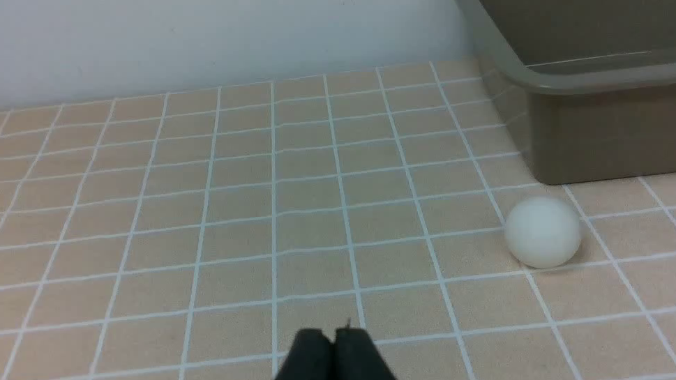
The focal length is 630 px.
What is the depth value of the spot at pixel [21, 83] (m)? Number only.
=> 0.568
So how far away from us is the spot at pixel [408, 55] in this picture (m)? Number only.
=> 0.577
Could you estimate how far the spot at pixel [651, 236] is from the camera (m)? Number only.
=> 0.370
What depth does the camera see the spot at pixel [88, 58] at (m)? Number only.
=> 0.558
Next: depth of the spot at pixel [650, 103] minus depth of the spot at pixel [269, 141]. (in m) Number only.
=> -0.139
